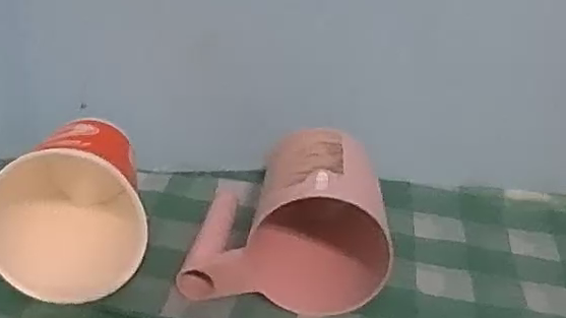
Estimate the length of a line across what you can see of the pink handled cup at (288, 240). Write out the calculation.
Real size ≈ 9.9 cm
Edges: (279, 306), (303, 131)
Size in the image = √((303 - 279)² + (306 - 131)²) = 177 px
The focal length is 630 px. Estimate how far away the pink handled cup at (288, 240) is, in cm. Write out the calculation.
Distance = focal length · real size / size in the image = 630 · 9.9 / 177 = 35.2 cm
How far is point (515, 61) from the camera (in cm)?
37.1
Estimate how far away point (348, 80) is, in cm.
40.1
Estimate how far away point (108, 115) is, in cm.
43.7
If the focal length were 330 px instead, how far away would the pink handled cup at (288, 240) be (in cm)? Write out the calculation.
Distance = focal length · real size / size in the image = 330 · 9.9 / 177 = 18.5 cm
